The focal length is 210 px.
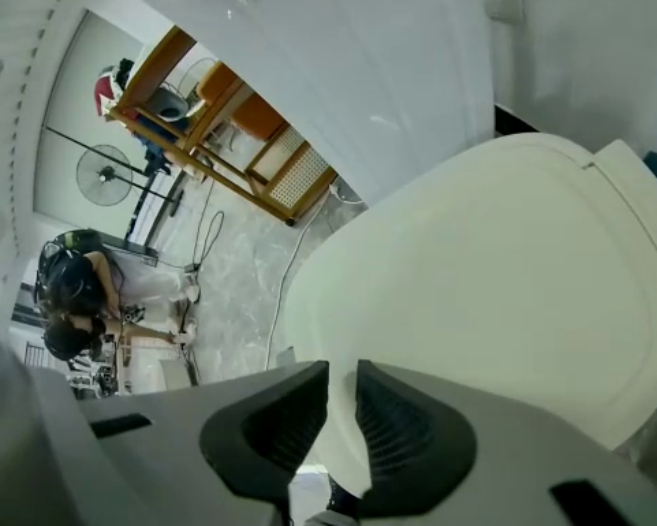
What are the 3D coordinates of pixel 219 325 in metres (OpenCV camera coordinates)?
(-0.563, 0.321, 0.979)

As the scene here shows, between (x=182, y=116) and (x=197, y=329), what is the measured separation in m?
1.829

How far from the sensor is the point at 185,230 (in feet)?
5.954

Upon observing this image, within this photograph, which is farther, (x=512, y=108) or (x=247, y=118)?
(x=247, y=118)

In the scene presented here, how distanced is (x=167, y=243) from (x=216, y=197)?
1301mm

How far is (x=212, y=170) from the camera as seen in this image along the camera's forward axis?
55.6 centimetres

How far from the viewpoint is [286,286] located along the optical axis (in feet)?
2.519

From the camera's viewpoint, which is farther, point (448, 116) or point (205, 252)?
point (205, 252)

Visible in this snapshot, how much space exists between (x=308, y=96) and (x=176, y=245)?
88.55 inches

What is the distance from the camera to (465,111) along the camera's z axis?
172 millimetres

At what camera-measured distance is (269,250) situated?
0.881 metres

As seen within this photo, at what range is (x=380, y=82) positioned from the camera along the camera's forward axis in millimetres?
178

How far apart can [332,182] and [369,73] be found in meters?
0.582

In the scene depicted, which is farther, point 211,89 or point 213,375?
point 213,375

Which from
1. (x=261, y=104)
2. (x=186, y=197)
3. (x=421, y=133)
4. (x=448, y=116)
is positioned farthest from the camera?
(x=186, y=197)

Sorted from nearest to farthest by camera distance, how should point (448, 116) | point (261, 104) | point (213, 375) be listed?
point (448, 116) < point (261, 104) < point (213, 375)

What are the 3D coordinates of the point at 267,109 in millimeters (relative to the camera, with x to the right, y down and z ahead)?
(-291, -690, 793)

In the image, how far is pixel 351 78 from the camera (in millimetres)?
182

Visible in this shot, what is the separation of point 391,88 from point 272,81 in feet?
0.483

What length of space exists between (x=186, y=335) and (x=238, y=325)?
1.769ft

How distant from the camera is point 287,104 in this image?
24.2 cm

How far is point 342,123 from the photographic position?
258 millimetres

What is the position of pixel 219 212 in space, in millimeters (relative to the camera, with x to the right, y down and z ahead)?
(-781, -355, 1366)
